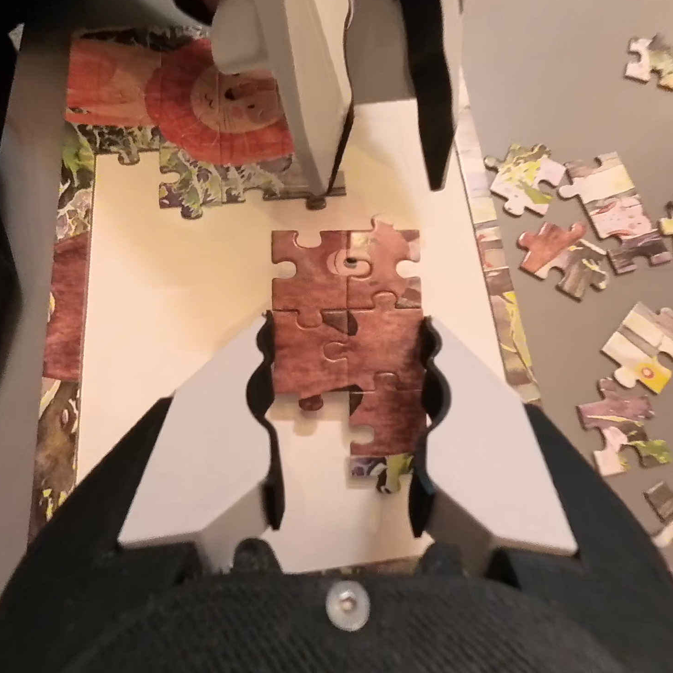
- estimated depth of pixel (395, 319): 15.3 cm
- pixel (214, 101) camera range: 20.8 cm
- pixel (552, 535)/pixel (110, 17) closer to camera: Pixel (552, 535)
- depth of pixel (216, 252): 18.3 cm
- pixel (359, 8) distance from lens: 15.9 cm
- depth at pixel (329, 37): 10.4 cm
